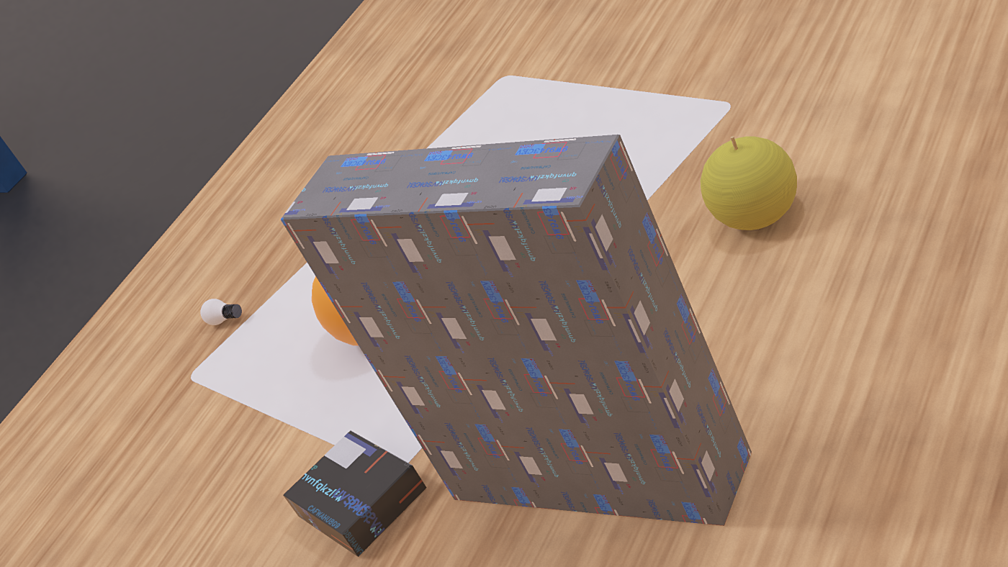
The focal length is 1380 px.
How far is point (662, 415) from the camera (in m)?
0.730
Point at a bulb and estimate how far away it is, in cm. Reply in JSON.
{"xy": [219, 311], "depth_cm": 113.4}
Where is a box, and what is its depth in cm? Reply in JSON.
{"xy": [355, 492], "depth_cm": 88.5}
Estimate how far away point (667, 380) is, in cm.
71.9
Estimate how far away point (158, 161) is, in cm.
334.8
